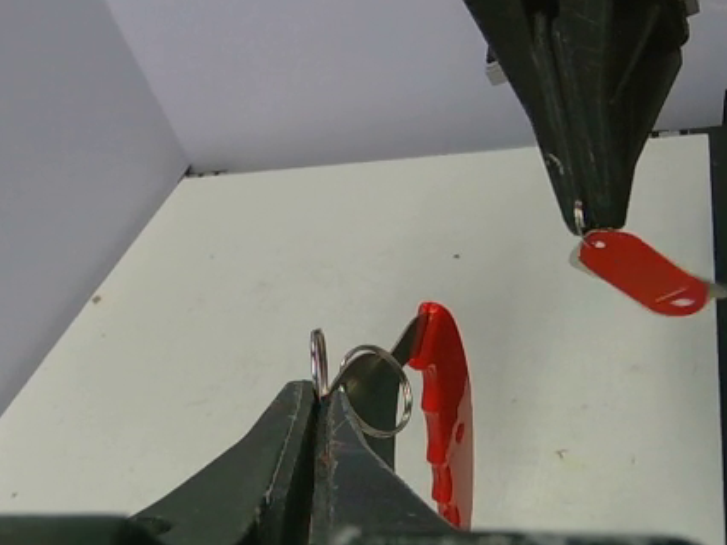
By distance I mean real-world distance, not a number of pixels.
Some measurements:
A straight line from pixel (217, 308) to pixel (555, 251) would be 0.366 m long.
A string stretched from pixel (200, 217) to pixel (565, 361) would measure 0.547 m.
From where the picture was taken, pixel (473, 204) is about 0.760 m away.
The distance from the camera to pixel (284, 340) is 0.678 m.
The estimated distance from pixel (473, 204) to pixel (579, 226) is 0.530 m.
